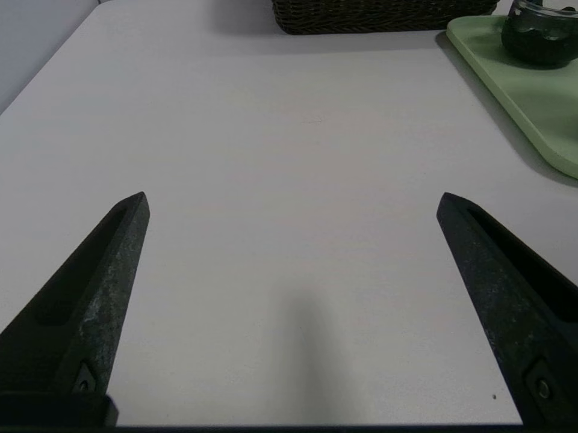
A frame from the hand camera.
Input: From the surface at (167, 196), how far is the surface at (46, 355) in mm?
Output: About 200 millimetres
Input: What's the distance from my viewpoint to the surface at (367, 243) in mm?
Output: About 228 millimetres
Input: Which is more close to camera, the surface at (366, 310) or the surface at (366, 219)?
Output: The surface at (366, 310)
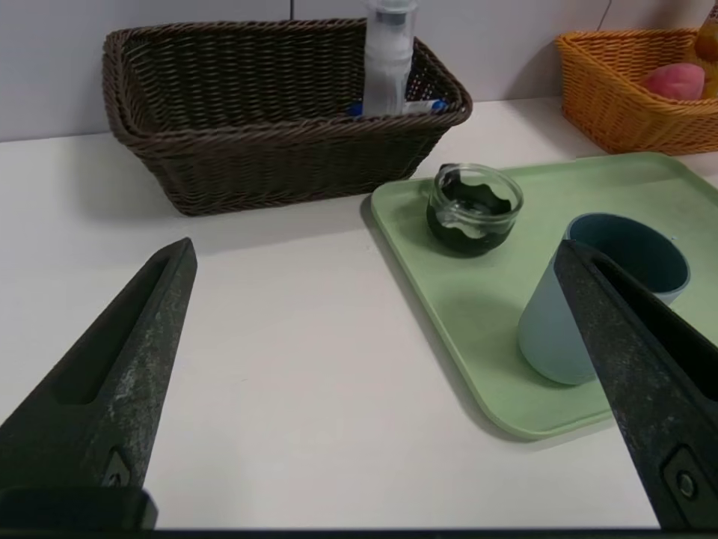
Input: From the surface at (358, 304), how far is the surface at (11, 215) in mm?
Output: About 307 millimetres
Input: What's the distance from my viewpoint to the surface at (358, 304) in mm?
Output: About 371 millimetres
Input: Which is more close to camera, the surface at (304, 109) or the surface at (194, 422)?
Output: The surface at (194, 422)
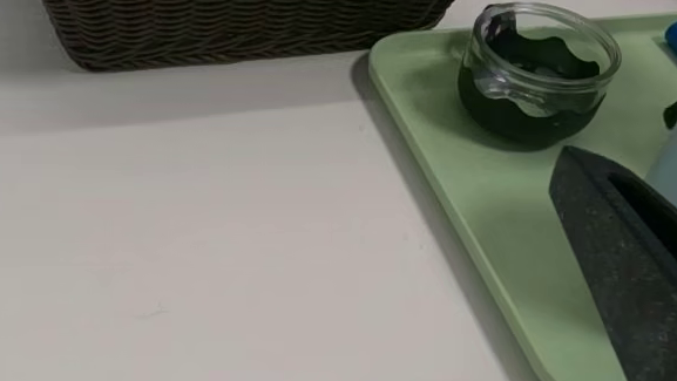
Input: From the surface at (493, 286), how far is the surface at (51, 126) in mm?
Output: About 236 millimetres
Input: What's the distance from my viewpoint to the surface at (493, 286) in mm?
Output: About 342 millimetres
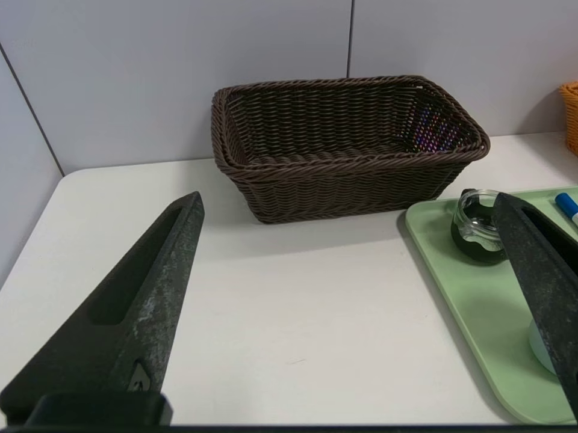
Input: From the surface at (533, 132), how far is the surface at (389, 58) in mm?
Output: About 294 millimetres
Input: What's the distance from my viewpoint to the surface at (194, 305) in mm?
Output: About 375 millimetres
